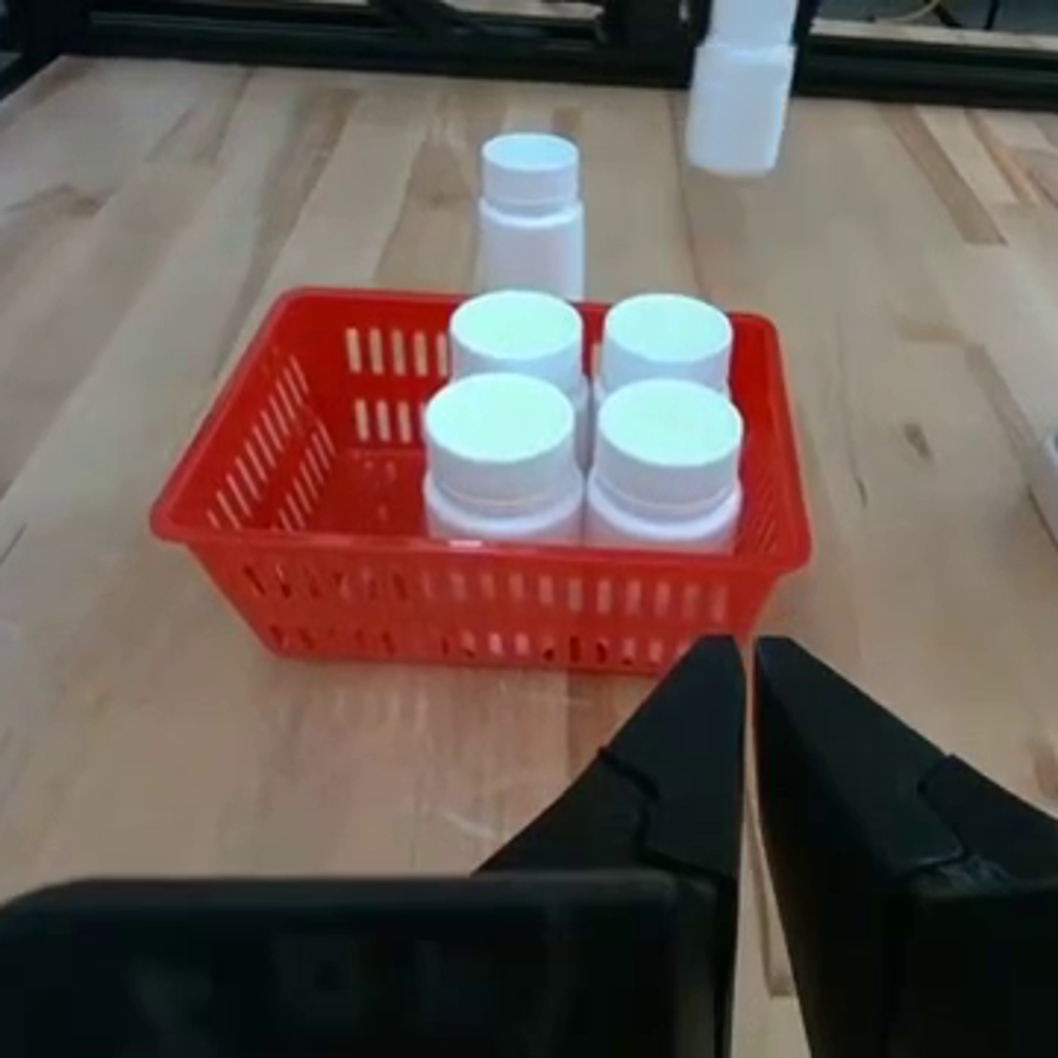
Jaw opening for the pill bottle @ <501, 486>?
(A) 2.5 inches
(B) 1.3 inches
B
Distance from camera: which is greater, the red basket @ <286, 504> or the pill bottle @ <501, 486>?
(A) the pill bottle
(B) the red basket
B
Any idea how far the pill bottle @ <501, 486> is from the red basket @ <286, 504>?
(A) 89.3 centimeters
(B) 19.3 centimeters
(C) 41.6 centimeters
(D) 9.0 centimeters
D
